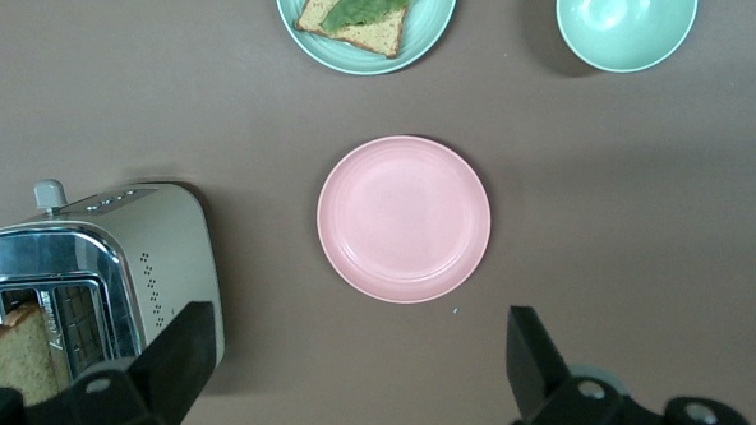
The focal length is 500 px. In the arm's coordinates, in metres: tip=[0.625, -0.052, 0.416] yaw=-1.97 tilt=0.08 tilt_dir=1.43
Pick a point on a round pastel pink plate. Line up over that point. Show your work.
Round pastel pink plate: at (405, 216)
Spot straight below the gripper: (414, 160)
Offset right in the picture ≈ -0.012 m
Offset up in the picture ≈ -0.068 m
Picture right, in the arm's axes = (cos(yaw), sin(yaw)) = (cos(-1.97), sin(-1.97)) = (-0.389, -0.921)
Picture up, in the arm's axes = (-sin(yaw), cos(yaw)) = (0.921, -0.389)
Move = offset right × picture right + offset up × picture up = -0.012 × (-0.389, -0.921) + (-0.068) × (0.921, -0.389) = (-0.058, 0.038) m
Target = tip + move = (0.625, -0.052) + (-0.058, 0.038) = (0.567, -0.014) m
Distance to move = √((-0.058)² + 0.038²) = 0.069 m
Lined up before the move (within 0.02 m)? 0.069 ≥ 0.02, so no
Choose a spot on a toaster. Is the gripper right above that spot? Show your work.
Toaster: at (113, 262)
Spot straight below the gripper: (414, 160)
Offset right in the picture ≈ -0.262 m
Offset up in the picture ≈ -0.067 m
Picture right, in the arm's axes = (cos(yaw), sin(yaw)) = (cos(-1.97), sin(-1.97)) = (-0.389, -0.921)
Picture up, in the arm's axes = (-sin(yaw), cos(yaw)) = (0.921, -0.389)
Move = offset right × picture right + offset up × picture up = -0.262 × (-0.389, -0.921) + (-0.067) × (0.921, -0.389) = (0.040, 0.267) m
Target = tip + move = (0.625, -0.052) + (0.040, 0.267) = (0.665, 0.215) m
Distance to move = √(0.040² + 0.267²) = 0.270 m
Lined up (within 0.02 m)? 0.270 ≥ 0.02, so no
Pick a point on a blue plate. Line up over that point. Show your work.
Blue plate: at (433, 5)
Spot straight below the gripper: (414, 160)
Offset right in the picture ≈ 0.024 m
Offset up in the picture ≈ 0.172 m
Picture right, in the arm's axes = (cos(yaw), sin(yaw)) = (cos(-1.97), sin(-1.97)) = (-0.389, -0.921)
Picture up, in the arm's axes = (-sin(yaw), cos(yaw)) = (0.921, -0.389)
Move = offset right × picture right + offset up × picture up = 0.024 × (-0.389, -0.921) + 0.172 × (0.921, -0.389) = (0.149, -0.089) m
Target = tip + move = (0.625, -0.052) + (0.149, -0.089) = (0.774, -0.141) m
Distance to move = √(0.149² + (-0.089)²) = 0.174 m
Lined up before the move (within 0.02 m)? 0.174 ≥ 0.02, so no
